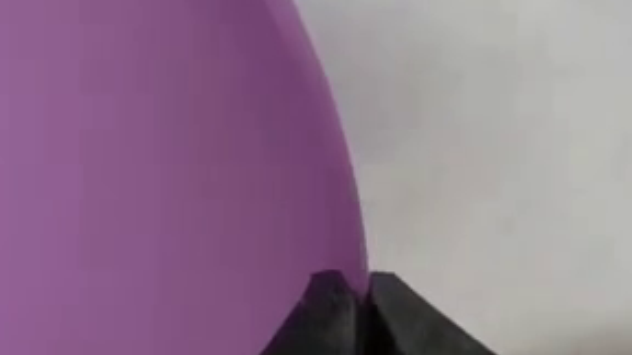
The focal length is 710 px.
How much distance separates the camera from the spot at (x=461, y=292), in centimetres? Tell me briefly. The spot at (x=461, y=292) is at a depth of 27.1 centimetres.
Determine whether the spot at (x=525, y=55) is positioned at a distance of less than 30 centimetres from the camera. Yes
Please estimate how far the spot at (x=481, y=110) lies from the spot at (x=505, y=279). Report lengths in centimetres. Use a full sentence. In the real scene, the spot at (x=481, y=110) and the spot at (x=505, y=279) are separated by 6.6 centimetres, point to point.
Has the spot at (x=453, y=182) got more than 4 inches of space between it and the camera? Yes
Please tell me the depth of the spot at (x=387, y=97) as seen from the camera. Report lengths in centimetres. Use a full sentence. The range from the camera to the spot at (x=387, y=97) is 25.3 centimetres.
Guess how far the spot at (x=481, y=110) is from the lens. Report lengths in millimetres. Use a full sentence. The spot at (x=481, y=110) lies at roughly 255 millimetres from the camera.
